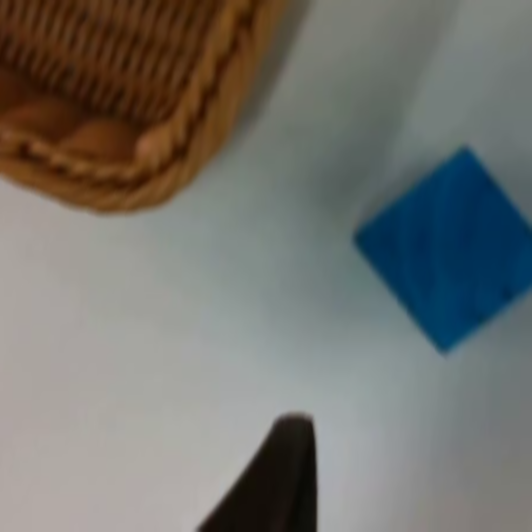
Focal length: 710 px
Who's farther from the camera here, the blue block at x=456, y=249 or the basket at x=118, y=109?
basket
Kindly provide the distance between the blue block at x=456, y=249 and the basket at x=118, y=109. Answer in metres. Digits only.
0.139
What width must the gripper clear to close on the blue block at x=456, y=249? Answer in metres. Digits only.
0.049
